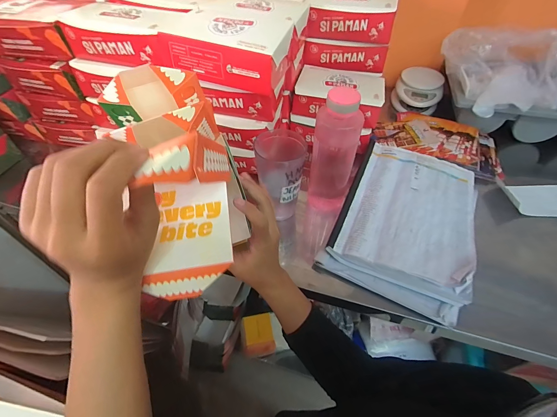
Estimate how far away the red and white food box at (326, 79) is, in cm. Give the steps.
Edge pixels: (294, 88), (384, 103)
Real size ≈ 19.0 cm
Size in the image = √((384 − 294)² + (103 − 88)²) = 91 px
Focal length ≈ 290 px
Distance = focal length × real size ÷ size in the image = 290 × 19.0 ÷ 91 = 60.5 cm
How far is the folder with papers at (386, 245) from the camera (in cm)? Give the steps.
Edge pixels: (348, 205), (476, 265)
Real size ≈ 24.6 cm
Size in the image = √((476 − 348)² + (265 − 205)²) = 141 px
Distance = focal length × real size ÷ size in the image = 290 × 24.6 ÷ 141 = 50.6 cm
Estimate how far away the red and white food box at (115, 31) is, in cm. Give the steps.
Edge pixels: (58, 23), (157, 36)
Real size ≈ 16.7 cm
Size in the image = √((157 − 58)² + (36 − 23)²) = 100 px
Distance = focal length × real size ÷ size in the image = 290 × 16.7 ÷ 100 = 48.4 cm
